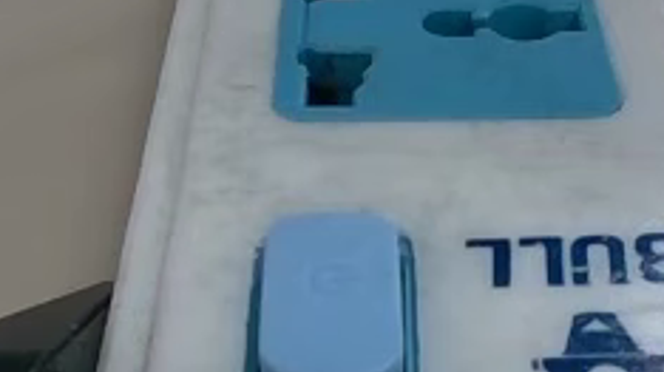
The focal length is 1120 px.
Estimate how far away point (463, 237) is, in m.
0.09
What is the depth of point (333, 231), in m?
0.09
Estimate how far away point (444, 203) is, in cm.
9.4
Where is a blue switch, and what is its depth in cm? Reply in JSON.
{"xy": [333, 336], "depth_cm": 8.0}
